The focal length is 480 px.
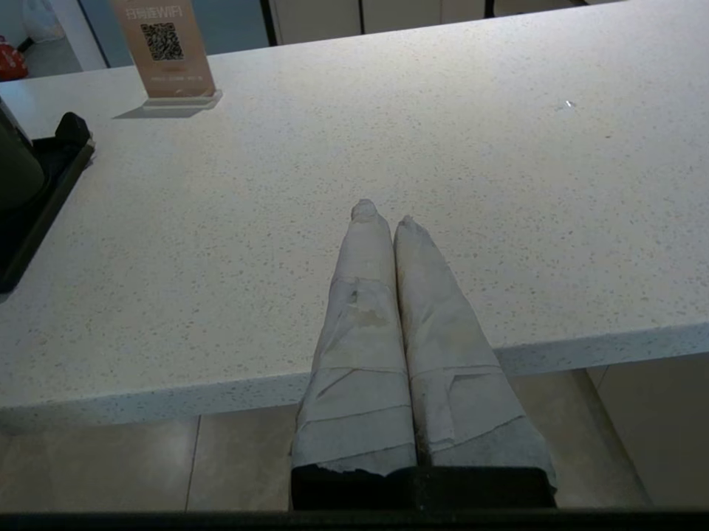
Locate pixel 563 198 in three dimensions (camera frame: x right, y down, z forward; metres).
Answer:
(0.183, -0.058, 0.414)

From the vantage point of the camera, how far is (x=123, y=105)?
0.63m

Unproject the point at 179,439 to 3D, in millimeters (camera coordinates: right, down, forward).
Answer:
(-452, 450, 1198)

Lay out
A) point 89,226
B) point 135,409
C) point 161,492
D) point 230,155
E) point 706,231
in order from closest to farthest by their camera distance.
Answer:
point 135,409
point 706,231
point 89,226
point 230,155
point 161,492

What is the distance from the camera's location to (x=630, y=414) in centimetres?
102.5

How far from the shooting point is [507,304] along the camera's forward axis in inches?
13.30

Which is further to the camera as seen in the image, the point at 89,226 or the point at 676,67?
the point at 676,67

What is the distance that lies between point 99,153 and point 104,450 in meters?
0.95

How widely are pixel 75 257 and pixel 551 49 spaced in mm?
620

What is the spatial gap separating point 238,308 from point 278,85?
385 millimetres

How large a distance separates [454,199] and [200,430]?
3.430 ft

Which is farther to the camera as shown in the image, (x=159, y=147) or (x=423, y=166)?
(x=159, y=147)

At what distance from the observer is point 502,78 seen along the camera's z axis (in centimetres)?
58.3

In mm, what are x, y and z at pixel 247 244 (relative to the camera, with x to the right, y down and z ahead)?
(-93, -17, 406)

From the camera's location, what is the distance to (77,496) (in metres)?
1.12

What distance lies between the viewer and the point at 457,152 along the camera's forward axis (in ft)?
1.57

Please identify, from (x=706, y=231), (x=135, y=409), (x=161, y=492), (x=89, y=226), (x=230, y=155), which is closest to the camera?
(x=135, y=409)

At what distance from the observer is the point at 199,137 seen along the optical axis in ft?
1.81

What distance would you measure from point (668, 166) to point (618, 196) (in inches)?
2.85

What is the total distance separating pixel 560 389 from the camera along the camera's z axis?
4.045 feet

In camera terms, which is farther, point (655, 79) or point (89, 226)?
point (655, 79)

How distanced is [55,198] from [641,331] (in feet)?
1.73

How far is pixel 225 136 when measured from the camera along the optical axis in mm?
546
